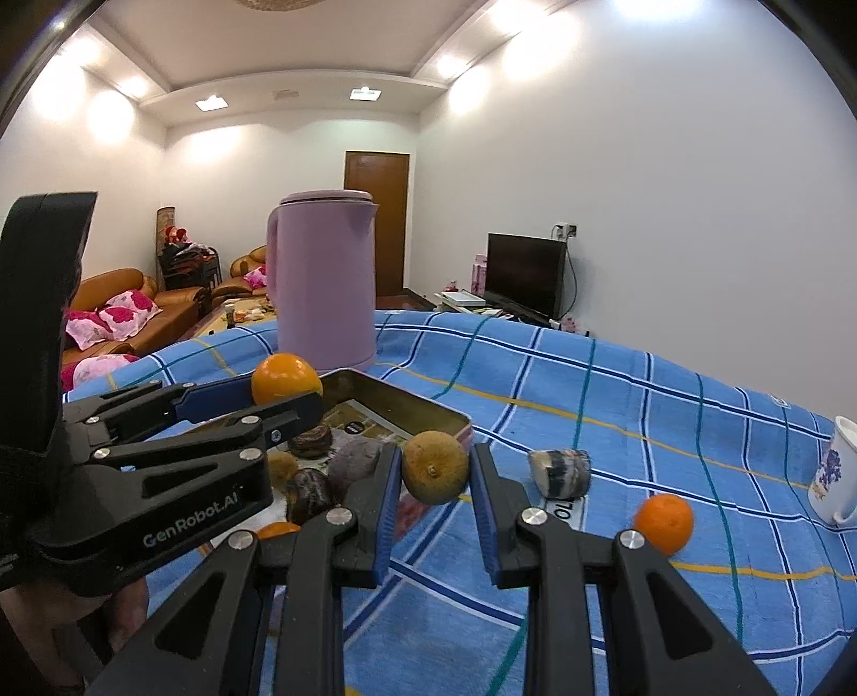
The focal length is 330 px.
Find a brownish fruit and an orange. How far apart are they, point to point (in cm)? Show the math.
Brownish fruit: at (435, 467), depth ≈ 10.9 cm
Orange: at (284, 375), depth ≈ 15.5 cm
Gap across the image ≈ 8.2 cm
Depth gap = 15.5 − 10.9 = 4.6 cm
Straight-line distance = √(gap across the image² + depth gap²) = √(8.2² + 4.6²) = 9.4 cm
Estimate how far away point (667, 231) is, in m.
1.09
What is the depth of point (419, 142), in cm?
370.7
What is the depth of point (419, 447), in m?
0.12
